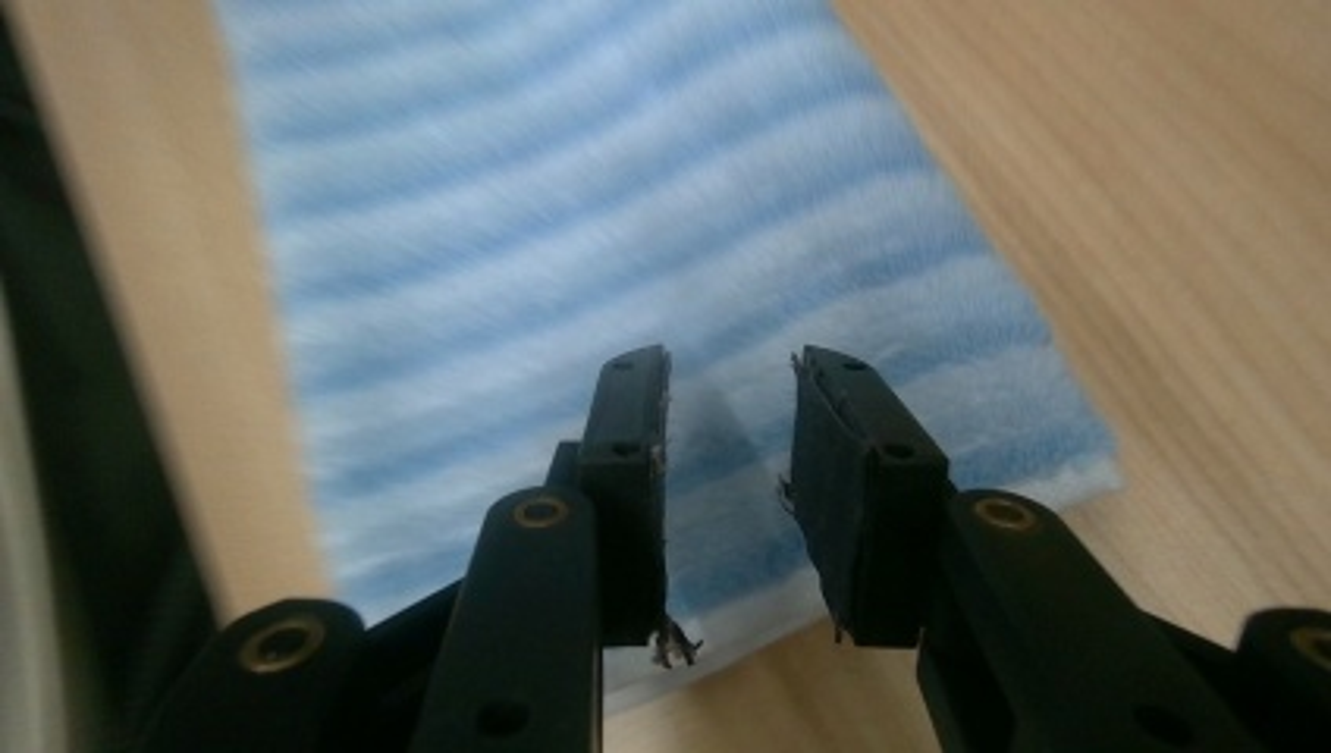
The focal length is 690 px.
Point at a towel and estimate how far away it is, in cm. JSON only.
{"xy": [576, 180], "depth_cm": 16.4}
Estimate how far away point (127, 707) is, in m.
0.155
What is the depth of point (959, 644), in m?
0.069
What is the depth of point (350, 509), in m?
0.139
